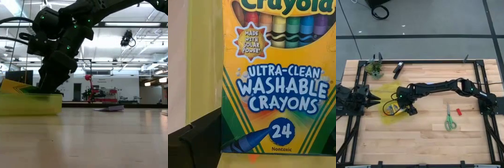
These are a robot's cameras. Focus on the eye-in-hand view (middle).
Looking through the gripper camera, what's the vertical distance between the gripper's aim line and the crayon box at (283, 79)?
(1) 3 cm up
(2) 3 cm down
=> 1
